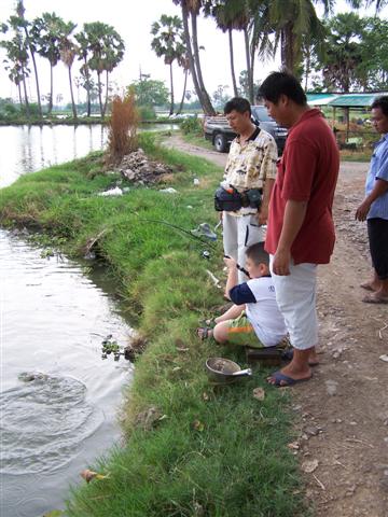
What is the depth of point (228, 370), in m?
3.447
